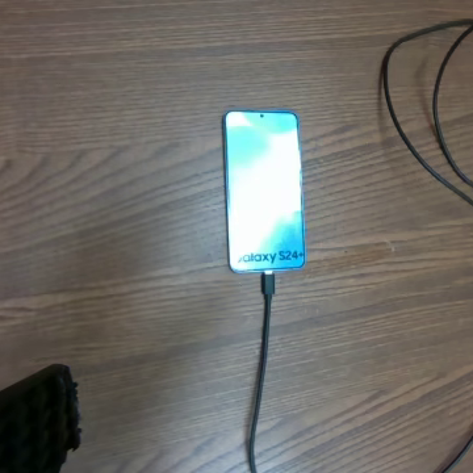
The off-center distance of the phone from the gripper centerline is 1.7 centimetres to the left.
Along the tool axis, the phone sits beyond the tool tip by 32.7 centimetres.
